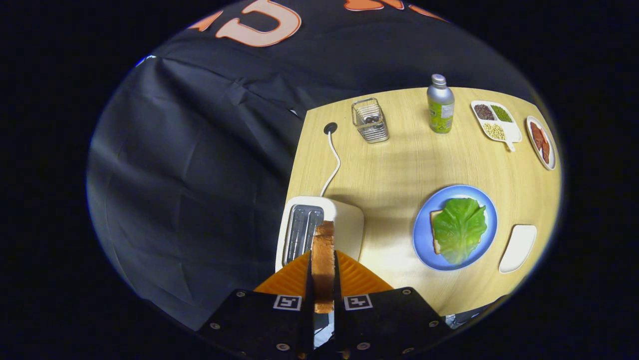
Is distance camera to the blue plate @ x=424, y=235 smaller than 10 cm? (yes/no) no
The leafy greens @ x=459, y=227 to the desk @ x=399, y=165, how far in centimetres? Roughly is fine. 23
Pick the farther one: the bread slice @ x=323, y=260 or the point at x=334, y=125. point at x=334, y=125
What is the Euclidean distance between the blue plate @ x=424, y=235 and the point at x=420, y=110 in centimetres? Roughly is fine. 40
I need the actual distance from the toaster @ x=347, y=227 to the point at x=253, y=190, not the on-screen one. Give it in centimetres. Roughly is fine. 62
How far away from the viewer does the desk @ x=399, y=165 sit in centimetres? Roughly is fine. 38
Looking at this photo, what's the depth of the point at x=419, y=182 in centimetres? Roughly is fine. 34
